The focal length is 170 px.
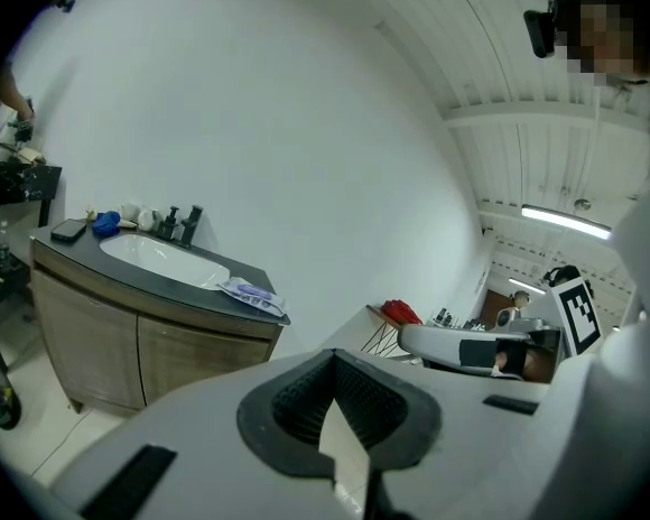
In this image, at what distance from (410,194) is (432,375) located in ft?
5.024

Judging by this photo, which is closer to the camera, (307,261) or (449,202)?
(307,261)

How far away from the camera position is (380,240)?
1249 mm

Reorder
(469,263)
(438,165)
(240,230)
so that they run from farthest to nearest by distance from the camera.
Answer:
(469,263) → (438,165) → (240,230)

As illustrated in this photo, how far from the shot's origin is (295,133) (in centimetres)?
75.6

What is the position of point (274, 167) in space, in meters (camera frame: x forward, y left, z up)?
(0.760, 0.249, 0.454)

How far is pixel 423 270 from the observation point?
1706mm

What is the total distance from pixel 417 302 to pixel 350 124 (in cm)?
191.4

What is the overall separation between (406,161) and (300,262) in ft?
3.743

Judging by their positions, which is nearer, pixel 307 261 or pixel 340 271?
pixel 307 261

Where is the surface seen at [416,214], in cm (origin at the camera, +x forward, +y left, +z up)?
(139.3, -81.9, 41.7)

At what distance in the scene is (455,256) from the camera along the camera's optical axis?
2134 millimetres

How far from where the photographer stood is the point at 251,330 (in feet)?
1.381

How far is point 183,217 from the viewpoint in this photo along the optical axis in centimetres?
62.0

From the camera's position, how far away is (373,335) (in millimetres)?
1533

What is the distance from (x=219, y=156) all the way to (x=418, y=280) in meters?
1.985

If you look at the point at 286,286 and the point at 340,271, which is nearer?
the point at 286,286

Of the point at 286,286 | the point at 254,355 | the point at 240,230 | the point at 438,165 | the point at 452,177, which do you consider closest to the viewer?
the point at 254,355

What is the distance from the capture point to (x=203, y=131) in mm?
556

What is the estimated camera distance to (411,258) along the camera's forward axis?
1532 mm

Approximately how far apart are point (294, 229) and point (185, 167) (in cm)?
60.0

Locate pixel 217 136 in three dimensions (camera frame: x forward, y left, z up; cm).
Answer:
(59.4, 47.6, 55.8)

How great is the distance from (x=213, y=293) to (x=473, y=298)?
4.448 meters
